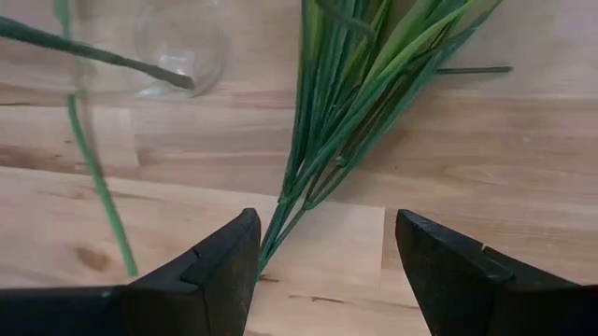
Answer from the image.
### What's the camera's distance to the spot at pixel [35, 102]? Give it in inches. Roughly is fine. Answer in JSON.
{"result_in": 8}

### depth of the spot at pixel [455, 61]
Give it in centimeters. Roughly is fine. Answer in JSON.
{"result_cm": 11}

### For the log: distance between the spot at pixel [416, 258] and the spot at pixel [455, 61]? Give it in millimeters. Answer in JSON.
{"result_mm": 75}

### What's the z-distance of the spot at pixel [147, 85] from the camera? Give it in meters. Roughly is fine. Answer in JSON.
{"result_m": 0.16}

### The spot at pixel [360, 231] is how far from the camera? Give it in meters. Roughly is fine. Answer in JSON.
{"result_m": 0.15}

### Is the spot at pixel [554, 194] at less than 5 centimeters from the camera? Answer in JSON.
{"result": false}

